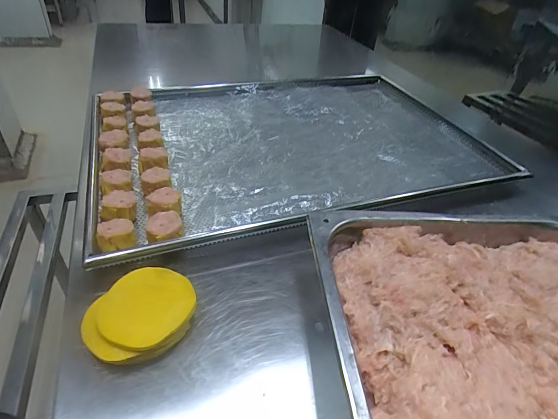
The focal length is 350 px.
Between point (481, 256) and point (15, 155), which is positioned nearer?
point (481, 256)

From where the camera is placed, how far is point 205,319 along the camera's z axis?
32.9 centimetres

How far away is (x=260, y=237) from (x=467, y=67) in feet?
5.189

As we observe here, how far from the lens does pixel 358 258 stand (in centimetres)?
32.4

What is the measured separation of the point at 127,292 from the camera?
0.317 metres

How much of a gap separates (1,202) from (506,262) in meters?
2.071

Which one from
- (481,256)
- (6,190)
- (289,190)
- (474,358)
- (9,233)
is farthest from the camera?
(6,190)

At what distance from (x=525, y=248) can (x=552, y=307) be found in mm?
76

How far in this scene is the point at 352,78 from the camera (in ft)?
2.637

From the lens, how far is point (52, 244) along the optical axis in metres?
1.008

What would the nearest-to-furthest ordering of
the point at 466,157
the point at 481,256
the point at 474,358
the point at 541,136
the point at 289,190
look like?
the point at 474,358, the point at 481,256, the point at 289,190, the point at 466,157, the point at 541,136

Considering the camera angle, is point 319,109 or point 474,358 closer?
point 474,358

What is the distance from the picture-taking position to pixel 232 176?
51.5 cm

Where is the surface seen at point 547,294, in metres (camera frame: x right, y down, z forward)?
(0.244, 0.077, 0.317)

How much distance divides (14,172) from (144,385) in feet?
6.594

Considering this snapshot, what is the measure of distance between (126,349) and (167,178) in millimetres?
231

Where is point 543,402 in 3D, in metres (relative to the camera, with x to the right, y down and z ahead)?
(0.194, 0.141, 0.256)

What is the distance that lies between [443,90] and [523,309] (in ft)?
5.209

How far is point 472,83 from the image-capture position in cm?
154.6

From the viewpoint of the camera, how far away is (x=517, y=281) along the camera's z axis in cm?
32.9

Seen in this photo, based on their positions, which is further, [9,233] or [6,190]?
[6,190]

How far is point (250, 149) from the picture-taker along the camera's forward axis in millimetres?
575

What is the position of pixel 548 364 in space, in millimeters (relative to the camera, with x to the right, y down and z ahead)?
(214, 123, 278)
